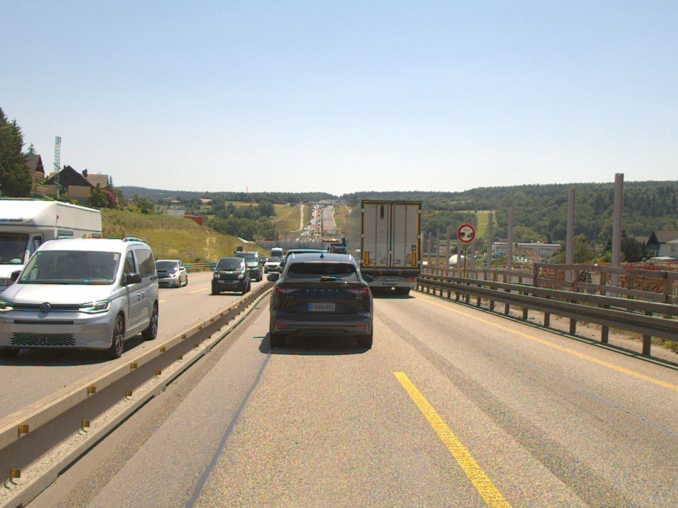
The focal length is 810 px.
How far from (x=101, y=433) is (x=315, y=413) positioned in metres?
2.28

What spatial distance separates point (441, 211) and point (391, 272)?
3281 millimetres

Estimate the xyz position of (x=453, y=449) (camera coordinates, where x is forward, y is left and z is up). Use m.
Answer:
(6.57, -0.93, -1.51)

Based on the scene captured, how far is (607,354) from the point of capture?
45.0 feet

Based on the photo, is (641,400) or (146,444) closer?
(146,444)

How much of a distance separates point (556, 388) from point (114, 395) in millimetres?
5443

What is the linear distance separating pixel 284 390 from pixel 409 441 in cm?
285

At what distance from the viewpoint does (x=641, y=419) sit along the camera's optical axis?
803cm

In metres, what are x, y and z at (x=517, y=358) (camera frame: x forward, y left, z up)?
(12.92, -2.85, -1.59)

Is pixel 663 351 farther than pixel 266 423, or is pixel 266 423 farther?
pixel 663 351

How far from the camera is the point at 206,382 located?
32.5 ft

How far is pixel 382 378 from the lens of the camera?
10422mm

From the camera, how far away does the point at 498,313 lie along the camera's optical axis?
24059 mm

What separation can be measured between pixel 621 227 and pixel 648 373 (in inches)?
683

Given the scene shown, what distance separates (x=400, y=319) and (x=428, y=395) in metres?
11.8

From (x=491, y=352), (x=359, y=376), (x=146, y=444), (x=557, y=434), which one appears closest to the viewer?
(x=146, y=444)

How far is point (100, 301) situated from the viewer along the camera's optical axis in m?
12.4

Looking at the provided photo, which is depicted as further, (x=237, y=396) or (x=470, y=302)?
(x=470, y=302)

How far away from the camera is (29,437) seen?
16.4 feet

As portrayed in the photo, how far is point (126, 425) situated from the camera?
290 inches

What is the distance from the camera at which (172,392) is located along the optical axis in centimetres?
919

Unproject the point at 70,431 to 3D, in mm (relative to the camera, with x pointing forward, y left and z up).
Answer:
(6033, 2002, -1260)

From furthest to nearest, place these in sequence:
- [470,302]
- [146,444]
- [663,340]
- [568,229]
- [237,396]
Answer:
[568,229] > [470,302] > [663,340] > [237,396] > [146,444]
